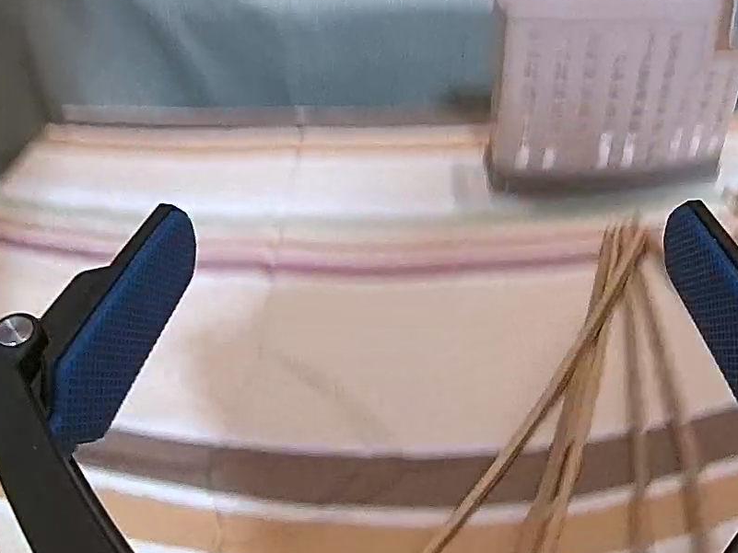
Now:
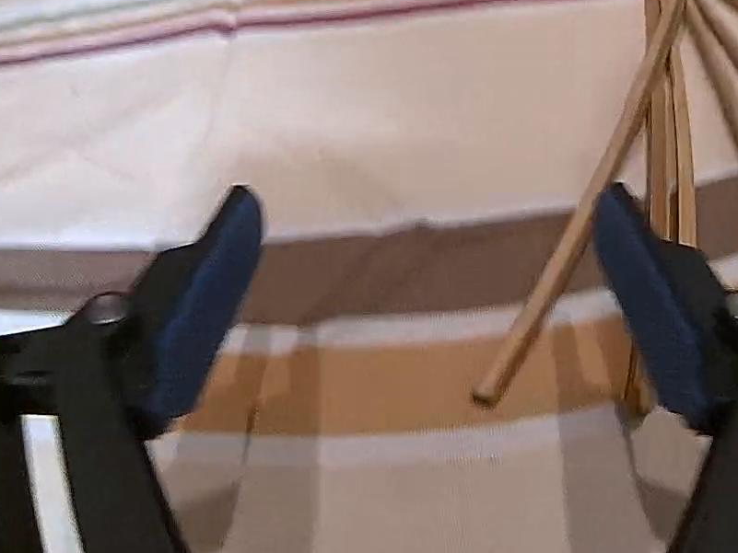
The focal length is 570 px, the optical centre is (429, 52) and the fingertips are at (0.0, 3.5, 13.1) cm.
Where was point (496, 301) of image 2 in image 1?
[441, 505]
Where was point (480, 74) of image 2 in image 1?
[455, 337]
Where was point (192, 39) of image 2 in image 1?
[239, 271]
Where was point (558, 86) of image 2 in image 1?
[510, 353]
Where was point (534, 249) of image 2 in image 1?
[470, 476]
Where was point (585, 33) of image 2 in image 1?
[543, 302]
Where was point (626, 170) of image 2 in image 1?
[542, 426]
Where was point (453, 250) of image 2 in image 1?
[418, 473]
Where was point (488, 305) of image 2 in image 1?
[436, 506]
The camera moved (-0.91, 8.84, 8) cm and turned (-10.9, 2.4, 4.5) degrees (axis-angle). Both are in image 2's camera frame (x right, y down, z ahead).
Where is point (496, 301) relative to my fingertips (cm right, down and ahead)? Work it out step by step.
Same point in image 1: (441, 505)
Lens distortion: too large to triangulate
Depth by eye ≈ 14.0 cm
Right of the camera ≈ 1.8 cm
Down from the camera ≈ 6.6 cm
Offset = (right, down, depth) - fingertips = (1.8, 6.6, 14.0) - (0.0, 3.5, 13.1) = (1.8, 3.1, 0.9) cm
Is that point where the fingertips would close? no
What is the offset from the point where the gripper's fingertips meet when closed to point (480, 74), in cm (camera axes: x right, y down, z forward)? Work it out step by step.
Same point in image 1: (455, 337)
Lens distortion: too large to triangulate
Depth by eye ≈ 22.3 cm
Right of the camera = (x - centre x) * depth / focal length = (480 - 429) * 22.3 / 570 = 2.0 cm
Down from the camera = (y - centre y) * depth / focal length = (74 - 52) * 22.3 / 570 = 0.9 cm
Offset = (right, down, depth) - fingertips = (2.0, 0.9, 22.3) - (0.0, 3.5, 13.1) = (2.0, -2.6, 9.2) cm
Is that point where the fingertips would close? no
